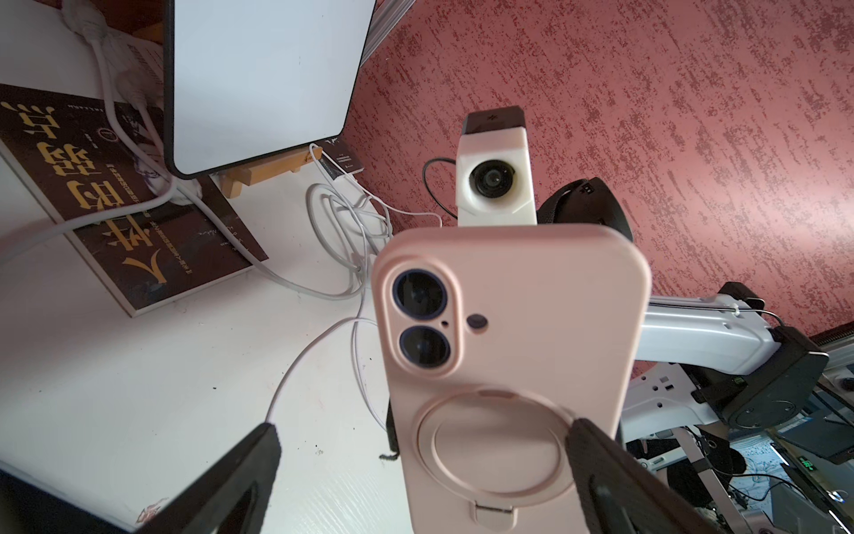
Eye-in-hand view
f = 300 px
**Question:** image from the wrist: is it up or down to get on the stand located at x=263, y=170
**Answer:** up

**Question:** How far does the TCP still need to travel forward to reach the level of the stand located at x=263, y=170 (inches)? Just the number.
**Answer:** 12.8

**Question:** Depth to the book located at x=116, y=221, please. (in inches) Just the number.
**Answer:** 10.2

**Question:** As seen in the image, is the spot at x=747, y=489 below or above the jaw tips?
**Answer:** Below.

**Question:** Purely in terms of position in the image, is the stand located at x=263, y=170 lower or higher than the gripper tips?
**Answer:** Higher.

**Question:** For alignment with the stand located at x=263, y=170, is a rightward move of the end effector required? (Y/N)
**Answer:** N.

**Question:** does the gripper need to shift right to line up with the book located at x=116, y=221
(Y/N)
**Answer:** N.

